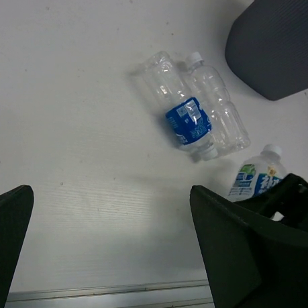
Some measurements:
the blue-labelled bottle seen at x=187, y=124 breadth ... 2.4 inches
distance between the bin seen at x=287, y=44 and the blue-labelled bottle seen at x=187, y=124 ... 10.3 inches
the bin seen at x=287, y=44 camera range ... 19.3 inches
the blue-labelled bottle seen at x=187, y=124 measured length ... 8.2 inches
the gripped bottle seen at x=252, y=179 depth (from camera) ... 15.7 inches
